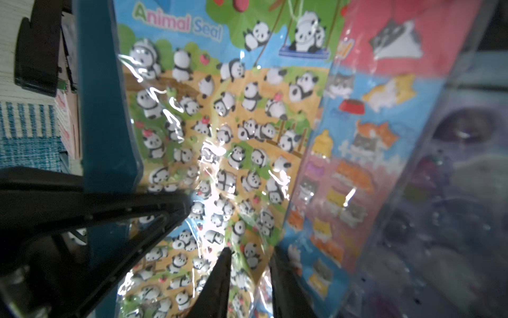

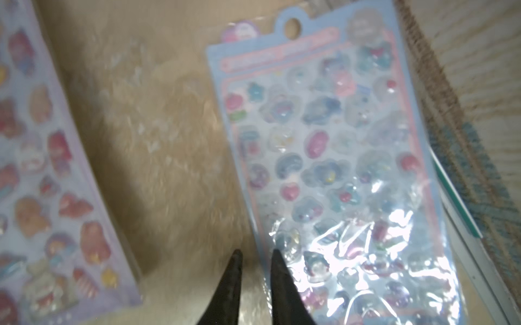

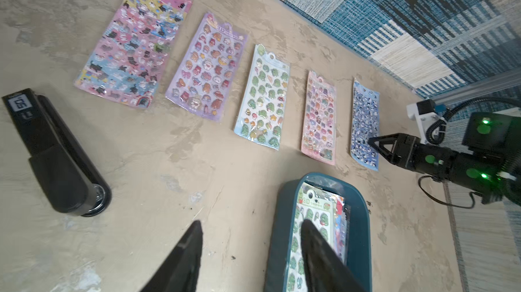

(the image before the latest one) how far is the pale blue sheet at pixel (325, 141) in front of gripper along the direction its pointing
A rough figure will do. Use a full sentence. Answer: Along where the gripper points, the separation between its tips and the pale blue sheet at pixel (325, 141) is 26 mm.
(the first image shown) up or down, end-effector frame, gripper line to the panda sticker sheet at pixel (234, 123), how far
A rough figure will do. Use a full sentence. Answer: Viewed through the wrist-mounted camera, the panda sticker sheet at pixel (234, 123) is displaced vertically from the gripper's boresight by 63 mm up.
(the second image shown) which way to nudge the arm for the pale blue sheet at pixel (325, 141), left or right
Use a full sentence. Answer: Aligning the TCP with the pale blue sheet at pixel (325, 141) requires a shift to the right.
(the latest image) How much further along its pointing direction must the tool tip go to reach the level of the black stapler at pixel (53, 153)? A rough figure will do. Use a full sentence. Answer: Only counting the approach direction, the black stapler at pixel (53, 153) is forward of the fingertip plane by 91 mm.
